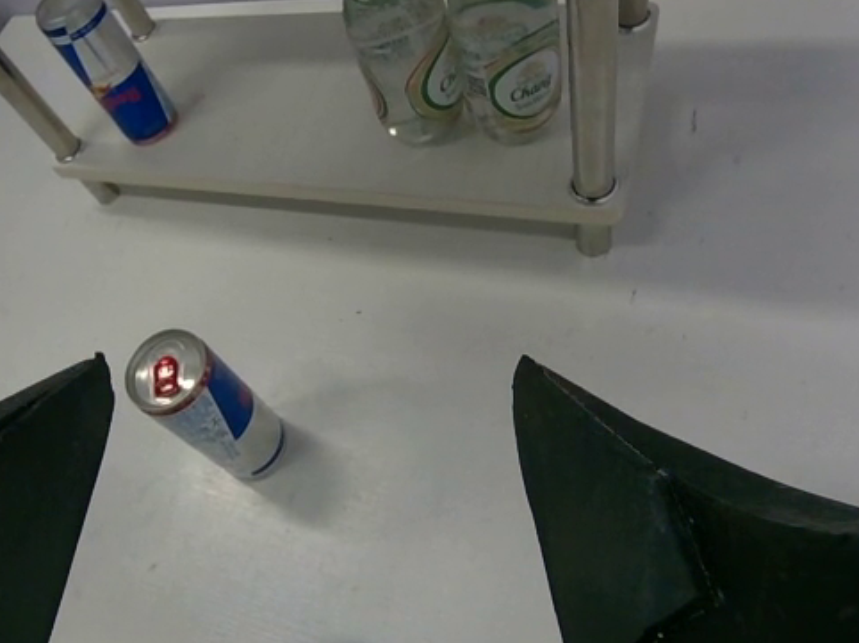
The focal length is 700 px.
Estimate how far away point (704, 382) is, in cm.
42.7
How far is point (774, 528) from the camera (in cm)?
6.2
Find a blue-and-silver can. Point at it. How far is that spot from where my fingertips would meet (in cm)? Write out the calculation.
Where the fingertips would meet: pixel (308, 377), depth ≈ 14.9 cm
Blue-and-silver can: pixel (109, 66), depth ≈ 54.4 cm
Forward = object depth − fingertip depth = 54.4 − 14.9 = 39.5 cm
Right of the fingertips ≈ -16.9 cm
Down from the fingertips ≈ -19.3 cm
Total distance = √(forward² + right² + down²) = √(39.5² + (-16.9)² + (-19.3)²) = 47.1 cm
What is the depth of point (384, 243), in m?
0.56
